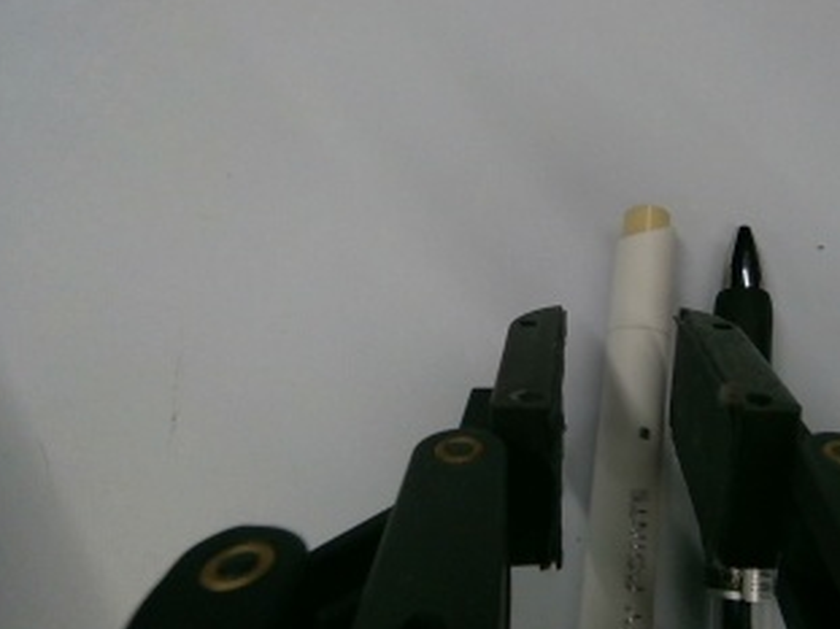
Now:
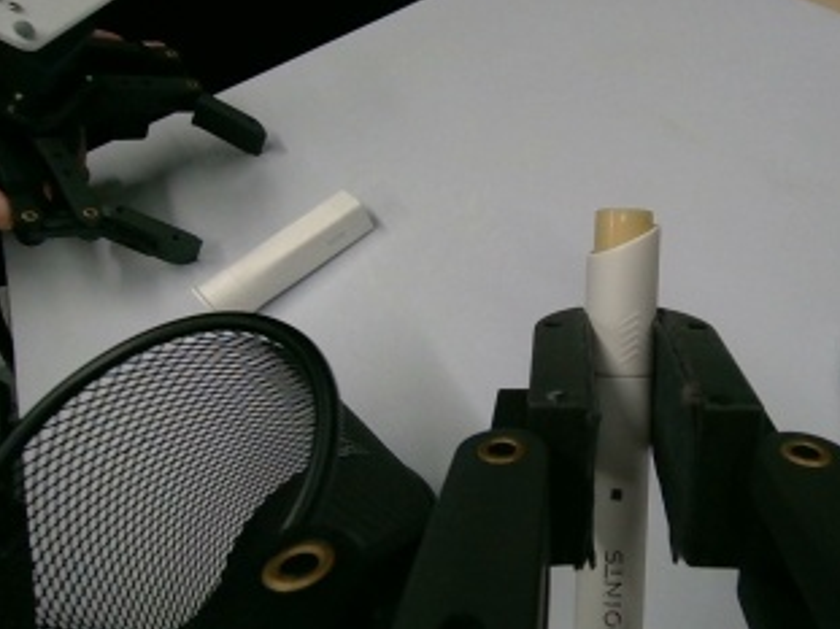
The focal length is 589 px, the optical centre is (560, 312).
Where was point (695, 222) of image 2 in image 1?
[483, 18]
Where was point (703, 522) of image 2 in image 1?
on the gripper
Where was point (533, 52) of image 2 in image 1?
out of view
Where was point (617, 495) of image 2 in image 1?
moved
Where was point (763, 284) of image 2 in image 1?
[585, 139]
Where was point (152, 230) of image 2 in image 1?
moved
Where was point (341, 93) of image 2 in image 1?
out of view
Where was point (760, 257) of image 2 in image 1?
[586, 88]
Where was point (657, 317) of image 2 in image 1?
on the gripper
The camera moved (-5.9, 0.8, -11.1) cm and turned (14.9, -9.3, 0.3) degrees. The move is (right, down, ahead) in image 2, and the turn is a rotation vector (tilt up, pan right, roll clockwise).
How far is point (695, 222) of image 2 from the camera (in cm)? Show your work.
Match in image 1: (483, 18)
Lens distortion: small
Without the rotation = (483, 18) rotated by (-14.9, 9.3, -0.3) degrees = (581, 193)
Disparity in x = 581 − 695 = -114 px
Pixels from centre = 581 − 560 = 21 px
Depth = (focal length × move right − pixels from centre × move ahead) ÷ disparity = (589 × (-5.9) − 21 × (-11.1)) ÷ (-114) = (-3475.1 − (-233.1)) ÷ (-114) = -3242 ÷ (-114) = 28.4 cm
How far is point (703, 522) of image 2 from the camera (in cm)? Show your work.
Match in image 1: it moves with the camera, so can't triangulate
Depth ≈ 7.4 cm
